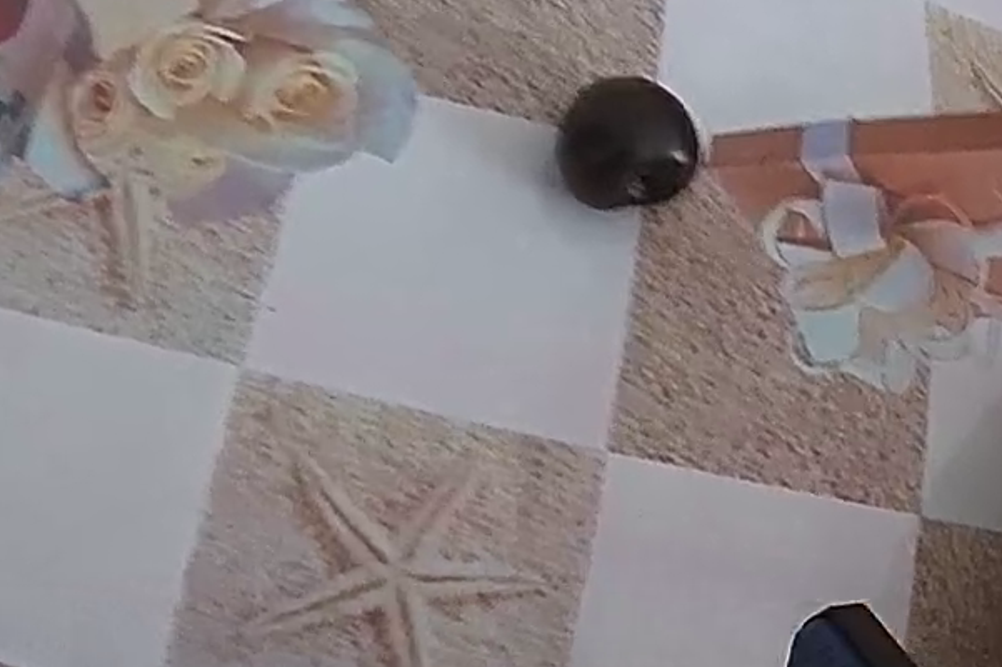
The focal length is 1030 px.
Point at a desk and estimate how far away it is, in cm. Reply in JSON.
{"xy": [39, 397], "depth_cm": 17.7}
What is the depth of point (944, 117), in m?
0.202
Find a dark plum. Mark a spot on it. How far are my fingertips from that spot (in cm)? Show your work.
Where the fingertips would meet: at (352, 572), depth: about 13.1 cm
Dark plum: at (626, 140), depth: about 17.6 cm
Ahead = object depth - fingertip depth = 17.6 - 13.1 = 4.5 cm
Right of the fingertips: about 4.9 cm
Down from the fingertips: about -6.4 cm
Straight-line distance = sqrt(ahead^2 + right^2 + down^2) = sqrt(4.5^2 + 4.9^2 + (-6.4)^2) = 9.2 cm
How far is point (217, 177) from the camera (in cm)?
19.2
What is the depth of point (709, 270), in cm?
18.9
